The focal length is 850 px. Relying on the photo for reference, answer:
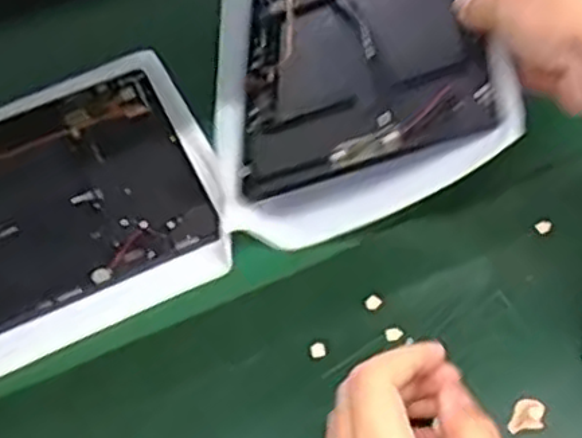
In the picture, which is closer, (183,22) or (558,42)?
(558,42)

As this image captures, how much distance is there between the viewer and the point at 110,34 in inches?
30.58

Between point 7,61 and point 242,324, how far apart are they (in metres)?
0.439

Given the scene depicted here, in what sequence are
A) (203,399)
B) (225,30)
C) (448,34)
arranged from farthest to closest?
(225,30) → (448,34) → (203,399)

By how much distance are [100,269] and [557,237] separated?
0.858ft

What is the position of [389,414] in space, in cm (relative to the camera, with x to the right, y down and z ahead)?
(4.0, 8.0, 35.0)

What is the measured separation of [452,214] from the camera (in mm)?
501

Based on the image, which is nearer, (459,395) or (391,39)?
(459,395)

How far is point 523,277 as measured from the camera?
0.465m

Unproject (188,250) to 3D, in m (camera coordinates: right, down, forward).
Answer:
(-0.059, 0.018, 0.499)

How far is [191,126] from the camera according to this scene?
557 millimetres

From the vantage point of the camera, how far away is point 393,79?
1.637 feet

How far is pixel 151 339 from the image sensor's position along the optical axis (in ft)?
1.462

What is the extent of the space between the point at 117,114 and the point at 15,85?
25.7 centimetres

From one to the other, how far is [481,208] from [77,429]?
253 millimetres

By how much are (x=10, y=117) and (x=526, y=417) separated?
15.20 inches

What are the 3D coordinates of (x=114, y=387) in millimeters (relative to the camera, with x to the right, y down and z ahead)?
(-88, 84, 439)

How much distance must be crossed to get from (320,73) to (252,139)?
0.062 metres

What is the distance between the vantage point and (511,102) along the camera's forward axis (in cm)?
44.5

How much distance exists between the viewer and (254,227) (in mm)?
485

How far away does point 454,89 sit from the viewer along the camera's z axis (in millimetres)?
472

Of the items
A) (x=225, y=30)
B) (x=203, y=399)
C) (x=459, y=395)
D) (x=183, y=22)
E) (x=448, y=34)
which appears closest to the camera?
(x=459, y=395)

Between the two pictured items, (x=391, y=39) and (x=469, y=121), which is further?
(x=391, y=39)
